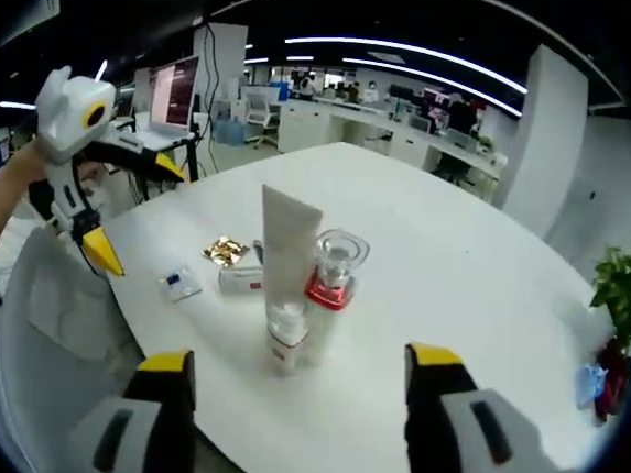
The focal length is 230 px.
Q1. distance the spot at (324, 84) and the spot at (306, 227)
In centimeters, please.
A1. 553.4

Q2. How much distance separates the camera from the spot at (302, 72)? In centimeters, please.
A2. 425.5

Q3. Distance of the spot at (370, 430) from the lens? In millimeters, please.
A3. 180

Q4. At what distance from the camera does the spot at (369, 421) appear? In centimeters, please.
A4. 19.0

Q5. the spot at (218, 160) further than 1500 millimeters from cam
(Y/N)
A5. Y

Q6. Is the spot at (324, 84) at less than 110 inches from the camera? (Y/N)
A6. N

